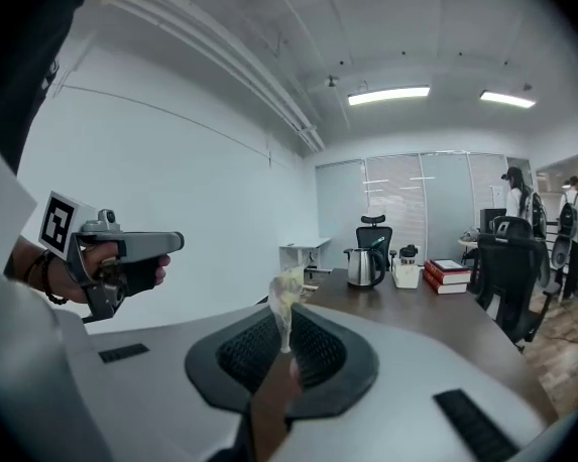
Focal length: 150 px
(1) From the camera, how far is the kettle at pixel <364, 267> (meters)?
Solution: Estimated at 0.774 m.
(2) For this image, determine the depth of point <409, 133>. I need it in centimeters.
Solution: I'd say 231.4 cm.
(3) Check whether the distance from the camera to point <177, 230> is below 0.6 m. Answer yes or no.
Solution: no
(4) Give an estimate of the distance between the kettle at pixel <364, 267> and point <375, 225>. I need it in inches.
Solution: Roughly 67.8 in.
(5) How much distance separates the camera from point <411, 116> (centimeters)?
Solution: Close to 221.3 cm.
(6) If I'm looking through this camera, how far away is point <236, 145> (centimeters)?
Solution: Looks like 169.7 cm.
